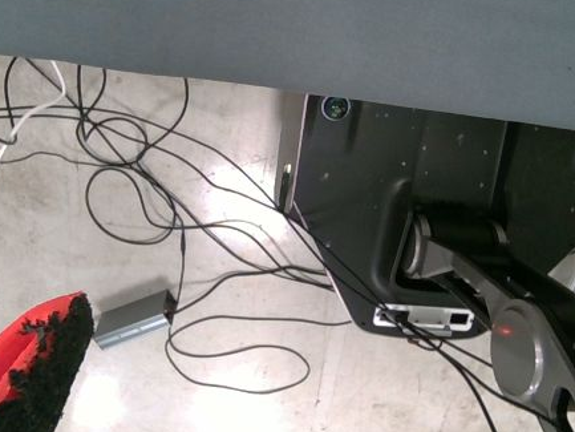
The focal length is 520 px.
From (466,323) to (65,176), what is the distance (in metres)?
1.014

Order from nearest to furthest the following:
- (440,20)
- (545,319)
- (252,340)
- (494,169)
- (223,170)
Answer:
(440,20)
(545,319)
(494,169)
(223,170)
(252,340)

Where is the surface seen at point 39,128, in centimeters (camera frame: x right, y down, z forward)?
(-59.1, -20.9, 122.4)

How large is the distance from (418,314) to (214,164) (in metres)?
0.602

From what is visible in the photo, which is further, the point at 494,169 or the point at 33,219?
the point at 33,219

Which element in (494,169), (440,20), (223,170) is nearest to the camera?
(440,20)

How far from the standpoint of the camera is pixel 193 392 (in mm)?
1691

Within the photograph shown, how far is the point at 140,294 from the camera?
1484 millimetres

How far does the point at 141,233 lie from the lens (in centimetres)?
138.3

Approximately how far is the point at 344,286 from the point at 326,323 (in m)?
0.560

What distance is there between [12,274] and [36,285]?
6.9cm

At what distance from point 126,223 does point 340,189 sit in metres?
0.650

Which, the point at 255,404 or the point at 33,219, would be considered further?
the point at 255,404

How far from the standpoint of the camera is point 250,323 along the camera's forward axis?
1559 millimetres

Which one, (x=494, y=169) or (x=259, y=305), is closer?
(x=494, y=169)

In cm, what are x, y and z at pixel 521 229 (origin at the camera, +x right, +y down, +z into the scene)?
(47.6, 2.7, 105.2)

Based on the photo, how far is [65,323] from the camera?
86 mm

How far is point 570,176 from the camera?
39.87 inches

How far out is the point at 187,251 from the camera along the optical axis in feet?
4.661

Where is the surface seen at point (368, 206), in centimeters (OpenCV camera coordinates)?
(15.6, -1.8, 100.3)

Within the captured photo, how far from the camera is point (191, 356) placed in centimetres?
161.4

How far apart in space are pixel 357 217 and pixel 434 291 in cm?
23.1

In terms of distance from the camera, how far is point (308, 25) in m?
0.250
